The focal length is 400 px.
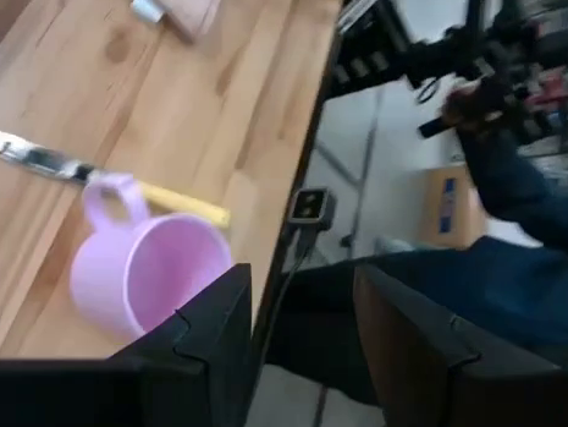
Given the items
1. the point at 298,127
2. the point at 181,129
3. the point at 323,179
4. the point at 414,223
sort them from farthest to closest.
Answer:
the point at 414,223
the point at 323,179
the point at 298,127
the point at 181,129

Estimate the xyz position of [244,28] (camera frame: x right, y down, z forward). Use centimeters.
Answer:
(-4.5, -21.1, 45.0)

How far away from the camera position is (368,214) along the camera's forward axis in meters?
2.324

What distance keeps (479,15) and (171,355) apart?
86.9 cm

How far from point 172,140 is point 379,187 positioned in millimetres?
2195

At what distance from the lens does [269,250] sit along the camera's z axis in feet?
1.492

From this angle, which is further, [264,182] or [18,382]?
[264,182]

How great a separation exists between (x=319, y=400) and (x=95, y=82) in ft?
6.052

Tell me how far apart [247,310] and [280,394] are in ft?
5.631

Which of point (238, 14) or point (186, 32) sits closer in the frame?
point (186, 32)

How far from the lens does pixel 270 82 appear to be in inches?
18.84

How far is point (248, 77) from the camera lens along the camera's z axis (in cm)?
44.8

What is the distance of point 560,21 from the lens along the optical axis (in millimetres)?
649

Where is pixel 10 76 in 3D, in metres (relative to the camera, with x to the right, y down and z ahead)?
(-0.187, -0.094, 0.263)

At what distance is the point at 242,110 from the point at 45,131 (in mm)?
210

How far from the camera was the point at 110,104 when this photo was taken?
31.8 centimetres

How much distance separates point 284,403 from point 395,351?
5.751ft

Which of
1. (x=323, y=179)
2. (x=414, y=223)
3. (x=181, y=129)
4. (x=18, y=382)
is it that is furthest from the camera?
(x=414, y=223)

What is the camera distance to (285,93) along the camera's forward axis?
49.9 centimetres

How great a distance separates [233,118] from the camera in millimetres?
426

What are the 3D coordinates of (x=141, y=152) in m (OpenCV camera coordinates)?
(-0.123, -0.053, 0.337)

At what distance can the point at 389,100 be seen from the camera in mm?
2665

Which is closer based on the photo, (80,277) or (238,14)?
(80,277)
